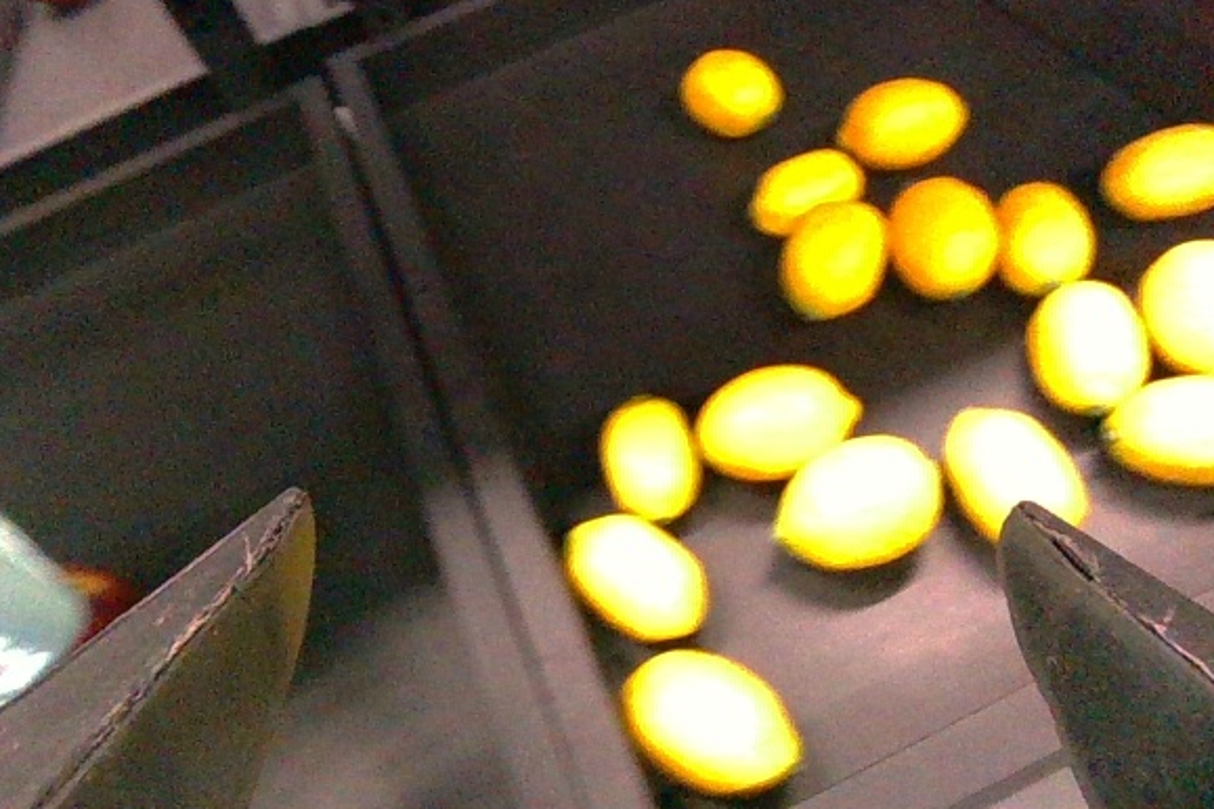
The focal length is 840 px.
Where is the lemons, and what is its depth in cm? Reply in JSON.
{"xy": [858, 501], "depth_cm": 42.3}
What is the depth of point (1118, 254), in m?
0.532
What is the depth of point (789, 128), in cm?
68.9
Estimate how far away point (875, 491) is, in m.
0.424
